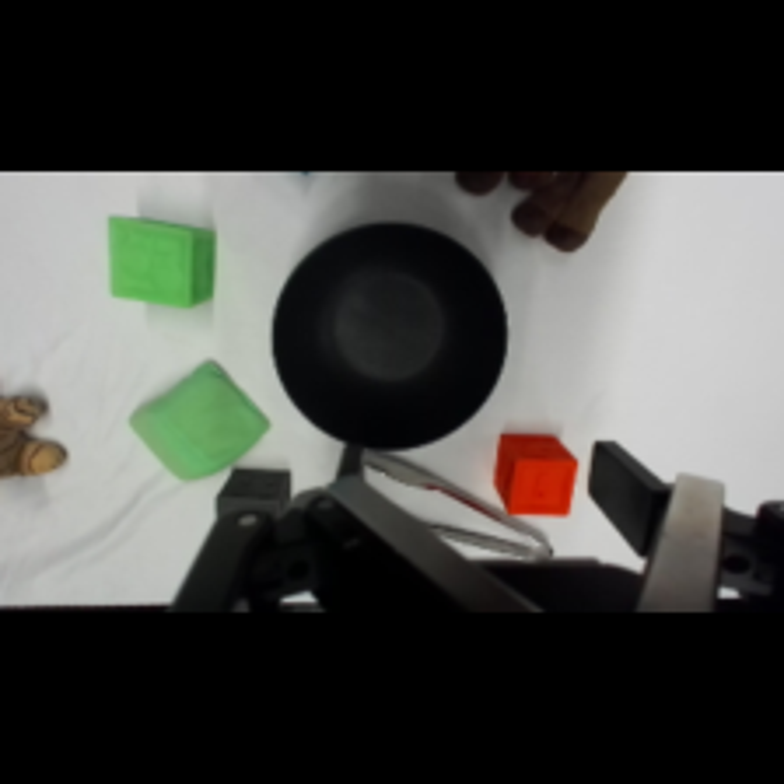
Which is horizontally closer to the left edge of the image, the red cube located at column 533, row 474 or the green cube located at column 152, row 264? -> The green cube
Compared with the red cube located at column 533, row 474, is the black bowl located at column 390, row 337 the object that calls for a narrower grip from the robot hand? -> No
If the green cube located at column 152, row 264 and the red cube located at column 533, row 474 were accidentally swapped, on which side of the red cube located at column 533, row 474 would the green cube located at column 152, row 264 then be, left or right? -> Right
